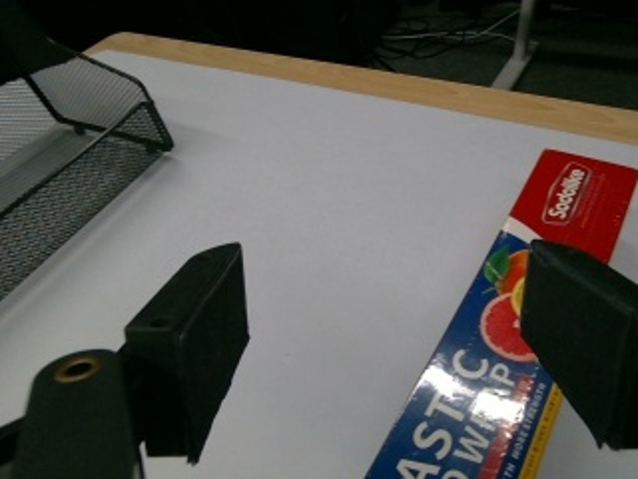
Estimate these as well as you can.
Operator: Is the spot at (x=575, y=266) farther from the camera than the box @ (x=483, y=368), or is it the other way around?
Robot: box @ (x=483, y=368)
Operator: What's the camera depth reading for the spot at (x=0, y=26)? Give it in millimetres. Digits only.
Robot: 388
